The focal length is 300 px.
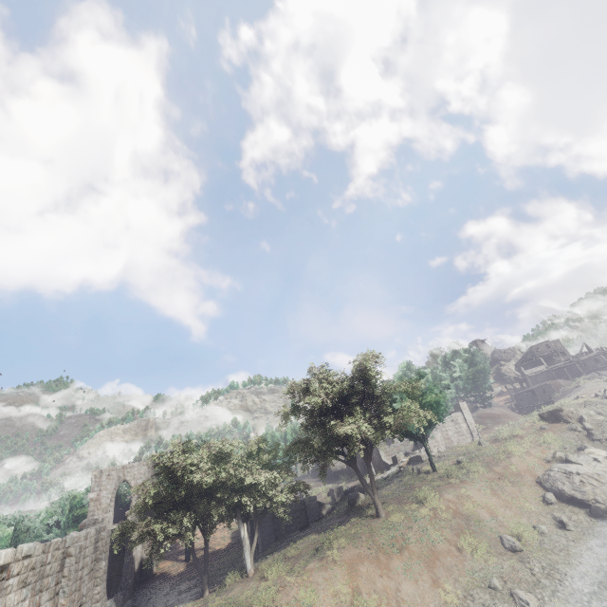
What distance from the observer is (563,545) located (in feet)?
60.7

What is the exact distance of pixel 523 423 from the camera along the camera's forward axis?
34562mm

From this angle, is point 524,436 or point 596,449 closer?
point 596,449

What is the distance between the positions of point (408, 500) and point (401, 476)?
10953mm

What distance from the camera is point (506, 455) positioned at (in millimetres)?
28281

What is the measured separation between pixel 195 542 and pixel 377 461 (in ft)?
84.8

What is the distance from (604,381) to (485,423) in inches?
777

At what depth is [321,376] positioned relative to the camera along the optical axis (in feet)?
79.7

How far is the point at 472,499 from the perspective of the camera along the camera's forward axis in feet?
73.7

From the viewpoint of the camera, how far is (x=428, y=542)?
18844 mm

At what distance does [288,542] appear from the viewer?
917 inches

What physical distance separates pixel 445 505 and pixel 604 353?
71.2 meters

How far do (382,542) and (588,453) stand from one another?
20.9 meters

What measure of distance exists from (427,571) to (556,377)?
238 ft

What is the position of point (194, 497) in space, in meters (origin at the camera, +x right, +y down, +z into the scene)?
(-7.87, 14.06, 22.00)

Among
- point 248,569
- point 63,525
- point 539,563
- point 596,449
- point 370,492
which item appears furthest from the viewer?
point 63,525

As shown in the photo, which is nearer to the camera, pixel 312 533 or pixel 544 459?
pixel 312 533

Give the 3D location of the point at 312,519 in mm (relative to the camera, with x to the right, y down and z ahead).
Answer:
(870, 20828, 29297)

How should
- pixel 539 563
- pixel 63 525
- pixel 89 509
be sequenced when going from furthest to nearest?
pixel 63 525 > pixel 89 509 > pixel 539 563

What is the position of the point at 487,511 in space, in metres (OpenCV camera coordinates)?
(12.99, 14.74, 21.48)

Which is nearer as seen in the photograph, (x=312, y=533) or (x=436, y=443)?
(x=312, y=533)

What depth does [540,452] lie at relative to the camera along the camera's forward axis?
90.8ft

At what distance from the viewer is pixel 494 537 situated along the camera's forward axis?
63.5 ft
